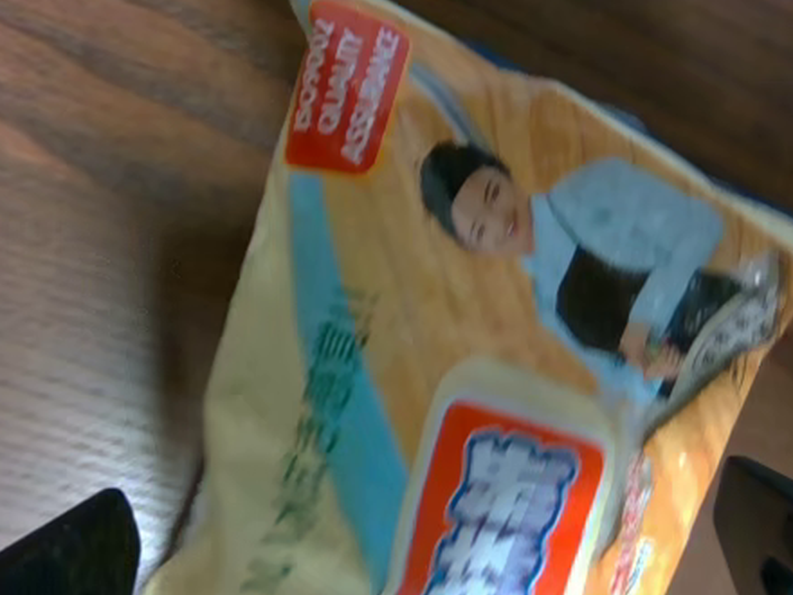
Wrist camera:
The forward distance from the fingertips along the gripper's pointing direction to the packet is 0.6 in.
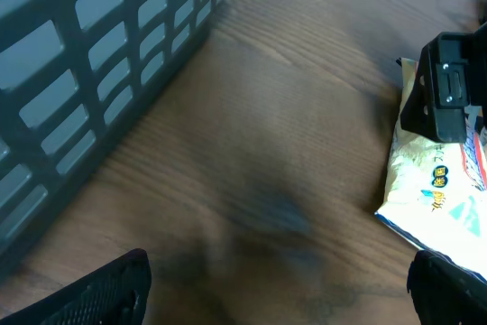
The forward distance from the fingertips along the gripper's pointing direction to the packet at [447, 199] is 4.0 in.
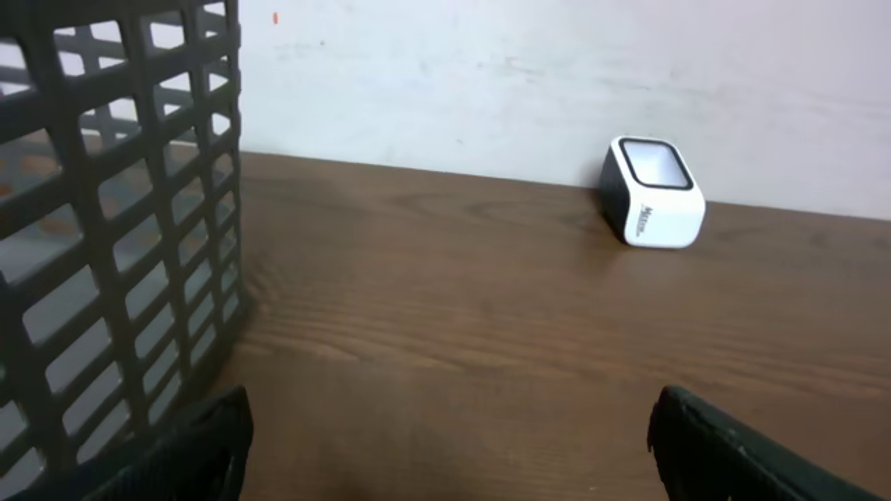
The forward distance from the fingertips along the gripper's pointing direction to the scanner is 15.0 in.
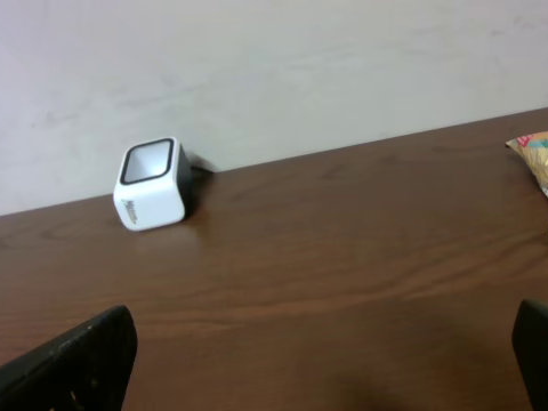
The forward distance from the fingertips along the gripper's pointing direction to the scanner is 14.5 in.
